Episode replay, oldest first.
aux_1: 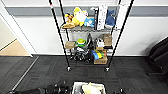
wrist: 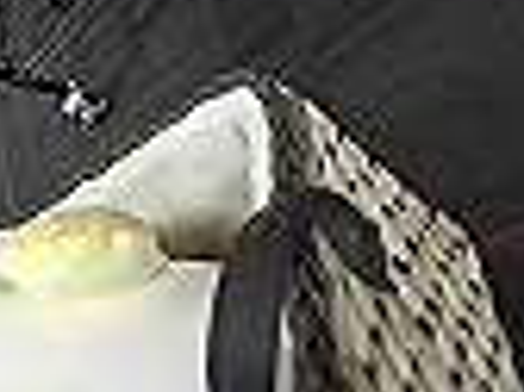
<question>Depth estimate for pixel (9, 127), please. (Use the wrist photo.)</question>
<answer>1.39 m</answer>
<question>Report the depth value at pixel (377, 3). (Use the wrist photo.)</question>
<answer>0.80 m</answer>
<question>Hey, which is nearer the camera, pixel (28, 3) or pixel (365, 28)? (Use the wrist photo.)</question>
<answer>pixel (365, 28)</answer>
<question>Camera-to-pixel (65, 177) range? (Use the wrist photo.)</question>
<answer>1.22 m</answer>
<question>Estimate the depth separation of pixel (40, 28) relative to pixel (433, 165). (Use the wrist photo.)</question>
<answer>0.62 m</answer>
